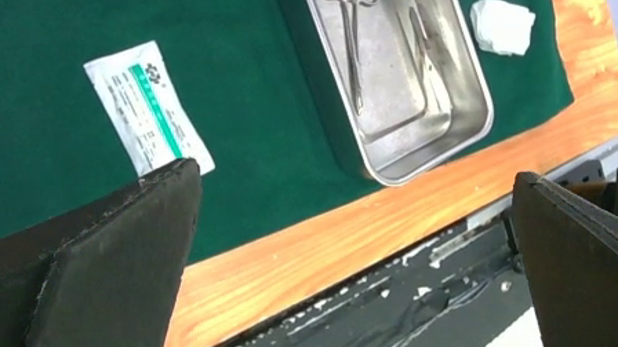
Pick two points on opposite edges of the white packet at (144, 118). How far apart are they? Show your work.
Actual size ≈ 4.2 cm
Opposite edges: (118, 131), (179, 102)
Size in pixels = √((179 − 118)² + (131 − 102)²) = 68 px
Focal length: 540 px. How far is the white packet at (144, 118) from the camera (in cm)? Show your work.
Depth = focal length × actual size / size in pixels = 540 × 4.2 / 68 = 33.4 cm
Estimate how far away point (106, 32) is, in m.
0.334
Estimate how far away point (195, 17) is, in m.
0.371
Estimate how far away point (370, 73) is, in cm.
46.2
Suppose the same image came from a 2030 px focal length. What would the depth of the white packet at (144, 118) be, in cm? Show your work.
Depth = focal length × actual size / size in pixels = 2030 × 4.2 / 68 = 125.4 cm
